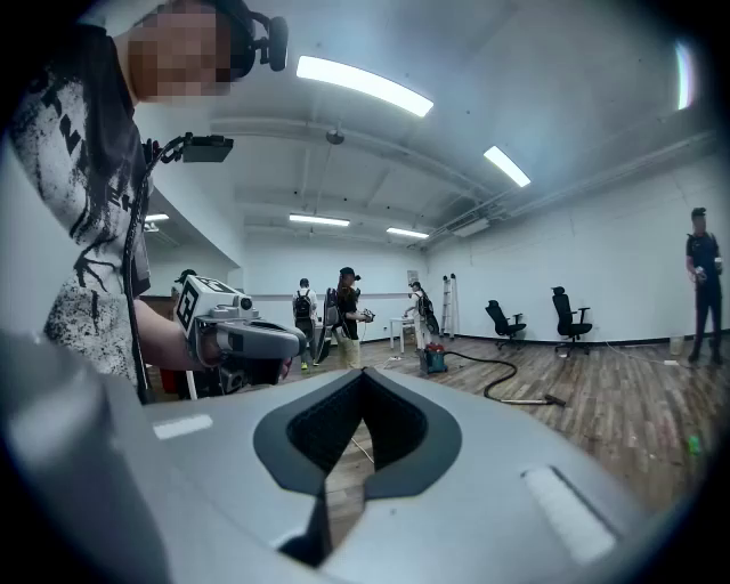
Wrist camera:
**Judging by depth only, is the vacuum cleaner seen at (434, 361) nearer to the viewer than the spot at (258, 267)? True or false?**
True.

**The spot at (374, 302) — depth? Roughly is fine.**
About 4.9m.

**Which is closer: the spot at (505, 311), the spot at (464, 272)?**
The spot at (505, 311).

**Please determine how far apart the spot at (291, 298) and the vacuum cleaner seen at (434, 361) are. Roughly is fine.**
About 3.5m.

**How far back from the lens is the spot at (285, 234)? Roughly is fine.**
About 4.2m.

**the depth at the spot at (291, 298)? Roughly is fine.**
About 4.1m.

